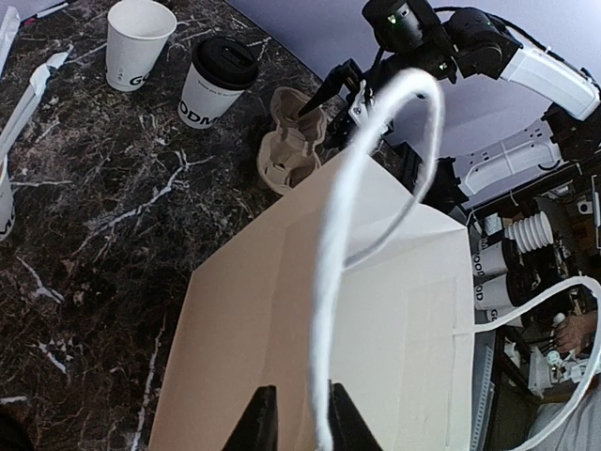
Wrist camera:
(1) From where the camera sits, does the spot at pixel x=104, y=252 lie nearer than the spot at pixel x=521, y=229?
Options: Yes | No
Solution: Yes
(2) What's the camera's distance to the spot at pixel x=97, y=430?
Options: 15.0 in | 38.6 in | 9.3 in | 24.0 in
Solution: 9.3 in
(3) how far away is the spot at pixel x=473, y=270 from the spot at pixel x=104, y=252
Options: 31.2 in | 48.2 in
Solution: 31.2 in
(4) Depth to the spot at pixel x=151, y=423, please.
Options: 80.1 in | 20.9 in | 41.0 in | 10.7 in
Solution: 10.7 in
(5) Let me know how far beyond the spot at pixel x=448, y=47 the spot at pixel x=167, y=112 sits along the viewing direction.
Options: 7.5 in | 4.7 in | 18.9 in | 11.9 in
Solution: 4.7 in
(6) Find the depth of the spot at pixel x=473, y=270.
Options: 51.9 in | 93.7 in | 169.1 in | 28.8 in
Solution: 28.8 in
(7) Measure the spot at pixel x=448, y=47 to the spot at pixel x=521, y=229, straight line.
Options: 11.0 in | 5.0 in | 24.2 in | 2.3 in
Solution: 24.2 in
